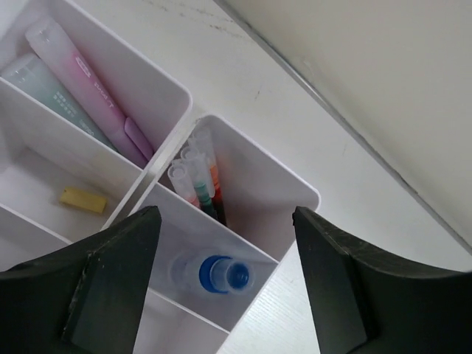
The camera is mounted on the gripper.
The approach-axis offset between the TCP and the pink highlighter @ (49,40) is 7.1 centimetres.
The approach-axis offset between the TCP and the white organiser tray @ (48,155) is 7.7 centimetres.
The lateral move that lines the hand up with the pink highlighter is 9.3 centimetres left.
The side-to-side move that centers the gripper on the white organiser tray @ (48,155) is 14.4 centimetres left.
